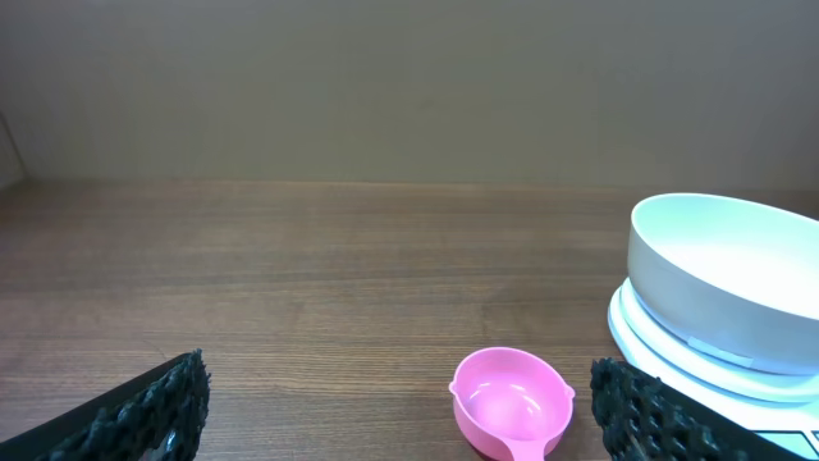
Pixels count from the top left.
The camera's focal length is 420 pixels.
If the camera panned right, would the white scale at pixel <666, 359>'s distance from the centre of the view grow?
[A] yes
[B] no
[B]
To slide the empty white bowl at pixel <730, 274> toward the centre of the photo, which side of it should I push, right or left?
[A] right
[B] left
[A]
Suppose the image is mirrored so that its top and bottom trade places. Is the white scale at pixel <666, 359> then on the left or right side?
[A] right
[B] left
[A]
